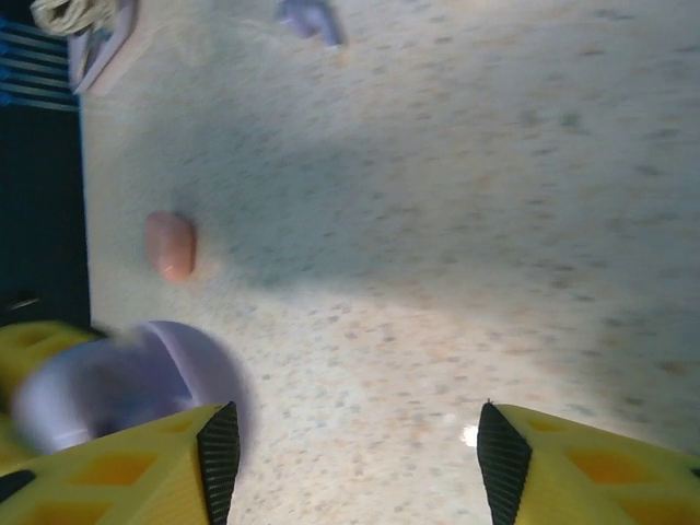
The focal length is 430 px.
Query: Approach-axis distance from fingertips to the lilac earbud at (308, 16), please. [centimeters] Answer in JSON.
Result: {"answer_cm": 12.4}
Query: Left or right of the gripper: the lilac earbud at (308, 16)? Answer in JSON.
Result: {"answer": "left"}
